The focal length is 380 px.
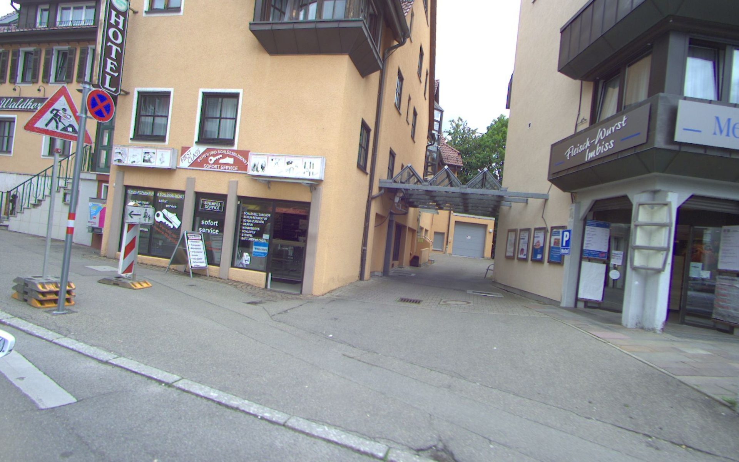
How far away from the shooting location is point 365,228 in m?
11.7

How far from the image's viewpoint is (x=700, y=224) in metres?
7.94

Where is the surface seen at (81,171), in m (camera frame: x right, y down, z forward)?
(-9.23, -2.12, 12.10)

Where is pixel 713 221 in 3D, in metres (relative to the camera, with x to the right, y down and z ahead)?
(7.01, -0.39, 7.78)

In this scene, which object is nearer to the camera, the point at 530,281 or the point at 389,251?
the point at 530,281

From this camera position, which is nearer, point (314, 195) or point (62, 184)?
point (314, 195)

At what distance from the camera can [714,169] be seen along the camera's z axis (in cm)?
651

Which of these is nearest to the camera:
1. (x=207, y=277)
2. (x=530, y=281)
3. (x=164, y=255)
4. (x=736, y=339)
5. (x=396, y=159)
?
(x=736, y=339)

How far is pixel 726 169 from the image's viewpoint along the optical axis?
21.1 ft

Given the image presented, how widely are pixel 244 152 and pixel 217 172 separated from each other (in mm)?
849

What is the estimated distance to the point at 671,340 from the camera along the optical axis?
6210 mm

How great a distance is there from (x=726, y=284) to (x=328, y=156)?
8.56 meters

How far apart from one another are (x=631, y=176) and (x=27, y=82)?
21.4 metres

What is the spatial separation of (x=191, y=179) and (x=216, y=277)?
2493mm

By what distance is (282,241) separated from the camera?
11.6 meters

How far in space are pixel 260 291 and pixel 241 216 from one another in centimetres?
215

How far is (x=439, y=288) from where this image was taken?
1149cm

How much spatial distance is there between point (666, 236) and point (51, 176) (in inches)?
768

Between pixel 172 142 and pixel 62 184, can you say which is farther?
pixel 62 184

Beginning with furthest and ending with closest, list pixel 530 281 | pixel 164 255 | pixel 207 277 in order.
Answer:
pixel 530 281 → pixel 164 255 → pixel 207 277

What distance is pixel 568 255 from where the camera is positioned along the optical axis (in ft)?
30.0

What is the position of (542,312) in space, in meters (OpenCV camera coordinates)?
(3.61, 1.44, 8.00)

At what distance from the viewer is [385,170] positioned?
12553 millimetres
